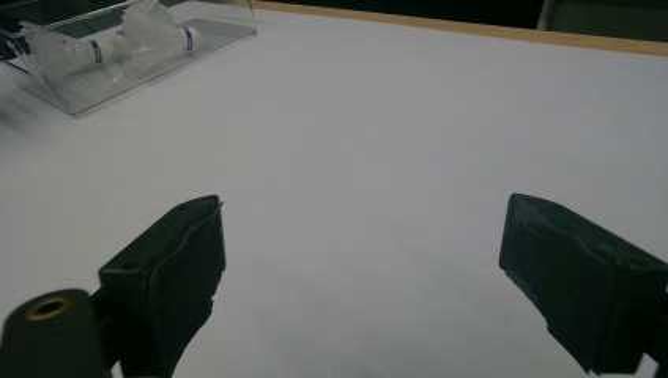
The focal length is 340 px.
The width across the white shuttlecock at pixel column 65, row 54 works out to 3.2cm.
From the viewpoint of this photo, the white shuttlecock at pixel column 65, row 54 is 30.0cm away.
